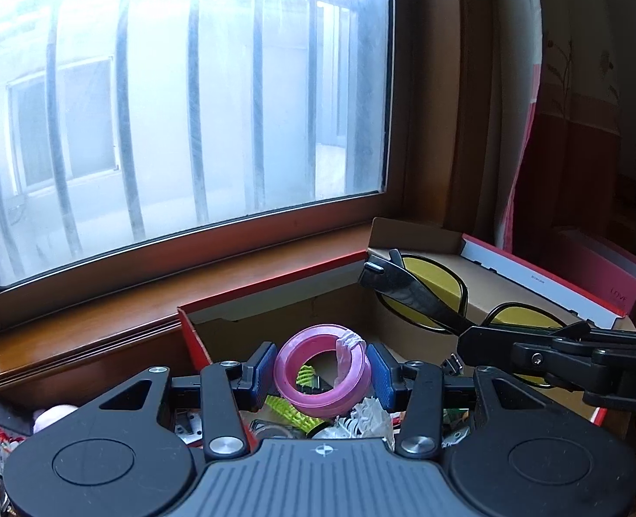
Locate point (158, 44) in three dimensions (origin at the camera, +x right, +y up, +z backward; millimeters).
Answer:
(-248, 335, -384)

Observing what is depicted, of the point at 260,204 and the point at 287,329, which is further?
the point at 260,204

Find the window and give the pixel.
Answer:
[177,117]

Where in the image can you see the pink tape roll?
(322, 379)

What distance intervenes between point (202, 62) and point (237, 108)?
0.106 meters

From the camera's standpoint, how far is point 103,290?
34.5 centimetres

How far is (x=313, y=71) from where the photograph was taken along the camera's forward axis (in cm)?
55.5

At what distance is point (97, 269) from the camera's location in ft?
1.097

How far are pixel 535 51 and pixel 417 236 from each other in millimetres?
393

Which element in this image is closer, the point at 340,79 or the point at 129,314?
the point at 129,314

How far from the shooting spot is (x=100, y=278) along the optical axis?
33.9cm

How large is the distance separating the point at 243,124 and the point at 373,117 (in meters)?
0.232

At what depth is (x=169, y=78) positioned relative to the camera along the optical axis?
420 mm

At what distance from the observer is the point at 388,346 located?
41.7 centimetres

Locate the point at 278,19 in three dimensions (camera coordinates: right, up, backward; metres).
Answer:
(-0.073, 0.432, -0.472)

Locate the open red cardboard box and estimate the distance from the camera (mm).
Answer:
(195, 335), 255 mm

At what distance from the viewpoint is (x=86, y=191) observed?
0.405 meters

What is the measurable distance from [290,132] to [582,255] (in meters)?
0.660

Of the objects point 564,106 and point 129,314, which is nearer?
point 129,314

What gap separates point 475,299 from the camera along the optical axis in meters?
0.311
